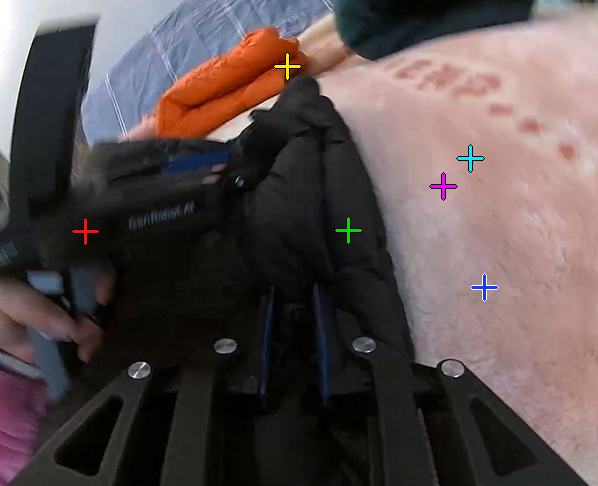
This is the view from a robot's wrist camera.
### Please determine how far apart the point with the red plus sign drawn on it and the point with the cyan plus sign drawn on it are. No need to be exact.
Approx. 15 centimeters

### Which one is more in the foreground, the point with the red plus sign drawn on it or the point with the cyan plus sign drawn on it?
The point with the red plus sign drawn on it

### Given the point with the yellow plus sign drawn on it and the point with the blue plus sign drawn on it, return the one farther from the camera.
The point with the yellow plus sign drawn on it

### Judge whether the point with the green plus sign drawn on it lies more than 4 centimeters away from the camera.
Yes

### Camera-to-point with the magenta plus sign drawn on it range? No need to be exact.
Approx. 11 centimeters

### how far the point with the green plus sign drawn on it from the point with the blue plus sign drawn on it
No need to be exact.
Approx. 5 centimeters

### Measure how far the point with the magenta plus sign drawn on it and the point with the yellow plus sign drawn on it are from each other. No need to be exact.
Approx. 33 centimeters

